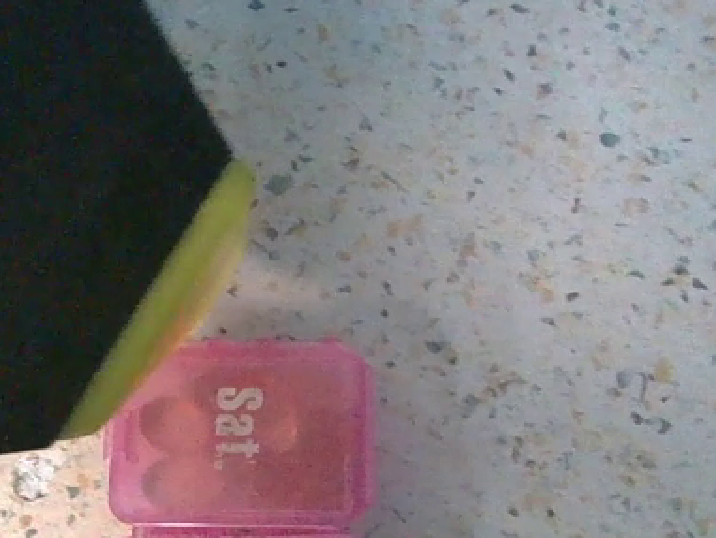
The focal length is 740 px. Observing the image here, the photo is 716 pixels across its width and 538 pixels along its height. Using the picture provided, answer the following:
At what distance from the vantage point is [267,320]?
13.5 centimetres

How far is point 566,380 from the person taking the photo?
133mm

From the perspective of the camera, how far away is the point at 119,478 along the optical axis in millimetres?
104

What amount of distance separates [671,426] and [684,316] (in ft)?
0.07

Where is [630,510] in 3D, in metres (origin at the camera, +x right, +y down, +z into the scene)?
(0.047, 0.042, 0.127)

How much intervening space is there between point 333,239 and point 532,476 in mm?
56

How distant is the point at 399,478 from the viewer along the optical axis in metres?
0.13

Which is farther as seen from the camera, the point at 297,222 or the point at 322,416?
the point at 297,222

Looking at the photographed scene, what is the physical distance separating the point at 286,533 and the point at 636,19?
11.8cm

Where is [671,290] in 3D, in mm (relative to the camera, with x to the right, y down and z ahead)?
(56, 4, 138)

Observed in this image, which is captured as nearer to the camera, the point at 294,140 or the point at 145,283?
the point at 145,283

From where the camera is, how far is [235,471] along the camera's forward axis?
104 mm

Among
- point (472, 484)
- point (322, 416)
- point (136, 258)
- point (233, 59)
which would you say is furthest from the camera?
point (233, 59)

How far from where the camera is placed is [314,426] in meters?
0.11

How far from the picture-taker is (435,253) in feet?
0.46

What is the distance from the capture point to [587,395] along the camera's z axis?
0.13m

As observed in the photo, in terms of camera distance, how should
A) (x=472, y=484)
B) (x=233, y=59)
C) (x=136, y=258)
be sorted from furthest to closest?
(x=233, y=59)
(x=472, y=484)
(x=136, y=258)

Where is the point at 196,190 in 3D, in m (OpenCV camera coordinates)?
(-0.016, -0.007, 0.070)

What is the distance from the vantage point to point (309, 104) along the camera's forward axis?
0.15 metres

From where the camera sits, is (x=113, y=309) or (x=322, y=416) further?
(x=322, y=416)

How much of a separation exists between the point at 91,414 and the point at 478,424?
76 mm

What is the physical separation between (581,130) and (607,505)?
6.9 centimetres
